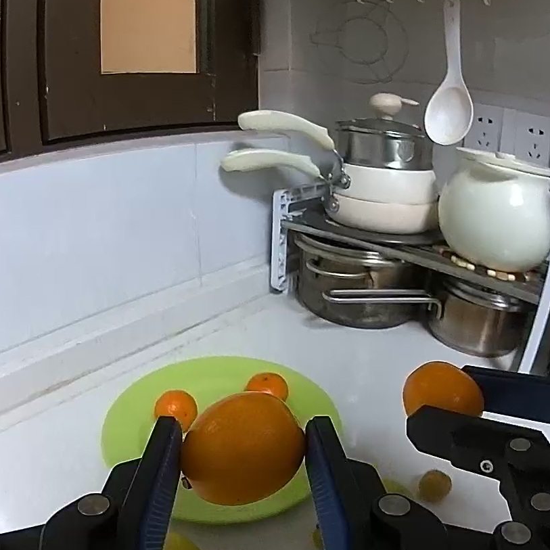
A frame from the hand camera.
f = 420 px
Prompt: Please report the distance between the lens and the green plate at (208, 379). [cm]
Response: 44.7cm

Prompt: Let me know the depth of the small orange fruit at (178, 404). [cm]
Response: 36.9cm

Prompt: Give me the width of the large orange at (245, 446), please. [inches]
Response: 1.4in

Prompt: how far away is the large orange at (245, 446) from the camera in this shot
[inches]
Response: 4.3in

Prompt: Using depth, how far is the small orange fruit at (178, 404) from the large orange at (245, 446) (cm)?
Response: 26.9cm

